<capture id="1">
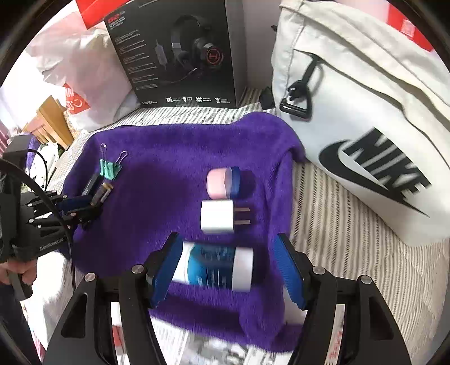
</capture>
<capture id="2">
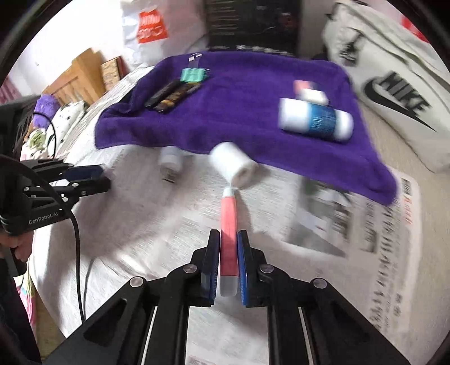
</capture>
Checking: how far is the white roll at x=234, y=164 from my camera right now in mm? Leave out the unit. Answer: 130
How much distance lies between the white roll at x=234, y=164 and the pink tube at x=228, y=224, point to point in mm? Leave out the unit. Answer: 46
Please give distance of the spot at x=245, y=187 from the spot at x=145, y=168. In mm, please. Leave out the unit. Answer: 114
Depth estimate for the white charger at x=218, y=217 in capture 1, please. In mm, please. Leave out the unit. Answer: 148
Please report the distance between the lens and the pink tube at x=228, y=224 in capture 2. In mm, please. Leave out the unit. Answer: 129
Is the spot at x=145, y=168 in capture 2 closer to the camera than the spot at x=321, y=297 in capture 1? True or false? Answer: false
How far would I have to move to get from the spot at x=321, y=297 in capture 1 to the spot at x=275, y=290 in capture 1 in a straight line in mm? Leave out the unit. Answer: 63
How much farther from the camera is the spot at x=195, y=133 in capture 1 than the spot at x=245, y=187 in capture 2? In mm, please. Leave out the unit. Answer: 46
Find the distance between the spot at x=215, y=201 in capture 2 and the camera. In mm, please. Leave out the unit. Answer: 154
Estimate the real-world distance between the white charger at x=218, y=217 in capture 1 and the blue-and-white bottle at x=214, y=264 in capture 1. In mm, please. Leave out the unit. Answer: 43
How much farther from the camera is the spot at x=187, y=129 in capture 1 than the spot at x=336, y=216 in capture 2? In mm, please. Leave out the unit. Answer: 69
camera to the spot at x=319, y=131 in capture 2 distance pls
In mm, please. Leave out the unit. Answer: 153
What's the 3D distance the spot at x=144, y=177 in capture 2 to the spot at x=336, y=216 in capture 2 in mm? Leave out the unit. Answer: 198
